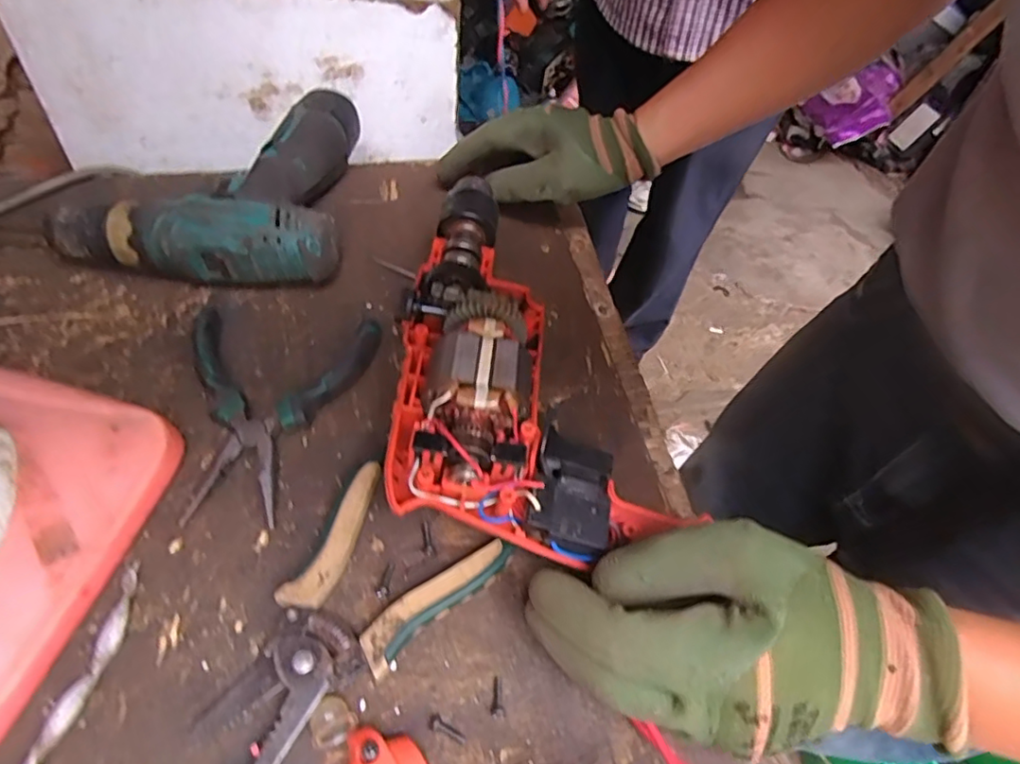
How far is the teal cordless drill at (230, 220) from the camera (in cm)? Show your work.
Edge pixels: (56, 252), (357, 111)
Physical span parallel to the image plane ≈ 25.2 cm
Span in pixels = √((357 - 56)² + (252 - 111)²) = 332 px
Focal length ≈ 580 px
Distance = focal length × physical span / span in pixels = 580 × 25.2 / 332 = 44.0 cm
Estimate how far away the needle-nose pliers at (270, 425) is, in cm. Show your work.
Edge pixels: (204, 307), (204, 501)
Physical span parallel to the image plane ≈ 11.4 cm
Span in pixels = 501 - 307 = 194 px
Distance = focal length × physical span / span in pixels = 580 × 11.4 / 194 = 34.1 cm
